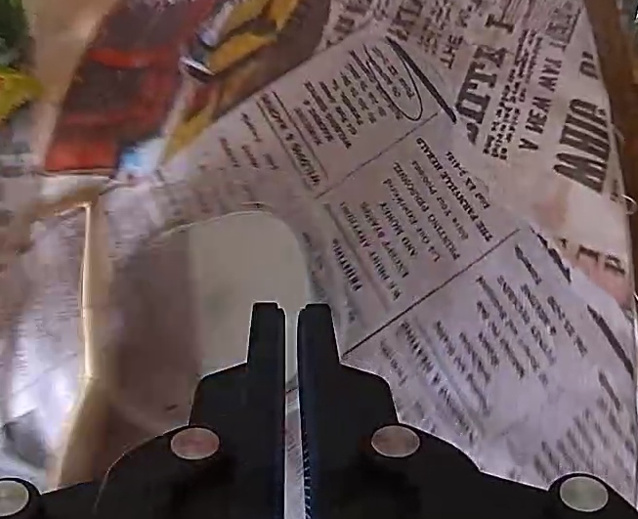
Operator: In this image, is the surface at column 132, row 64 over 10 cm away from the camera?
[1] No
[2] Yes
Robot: [2] Yes
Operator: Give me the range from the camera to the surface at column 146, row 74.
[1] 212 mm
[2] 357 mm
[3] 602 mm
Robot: [1] 212 mm
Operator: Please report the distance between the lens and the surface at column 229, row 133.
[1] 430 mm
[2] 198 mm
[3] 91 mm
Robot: [2] 198 mm
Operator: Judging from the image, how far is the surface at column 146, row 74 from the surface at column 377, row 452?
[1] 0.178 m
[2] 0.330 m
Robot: [1] 0.178 m
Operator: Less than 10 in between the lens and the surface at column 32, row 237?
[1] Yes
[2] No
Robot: [1] Yes
